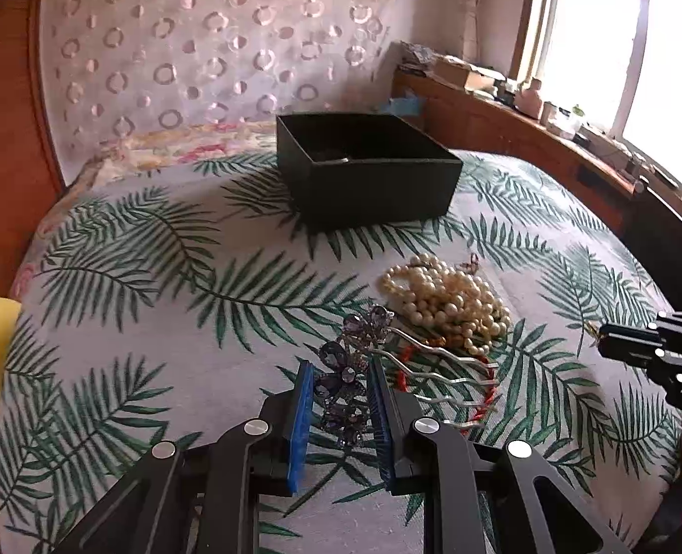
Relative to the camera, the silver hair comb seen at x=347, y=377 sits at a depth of 11.9 centimetres.
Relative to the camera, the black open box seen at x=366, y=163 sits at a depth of 19.3 centimetres.
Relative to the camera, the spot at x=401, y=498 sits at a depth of 10.5 centimetres.
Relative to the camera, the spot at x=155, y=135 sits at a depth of 106.3 centimetres.
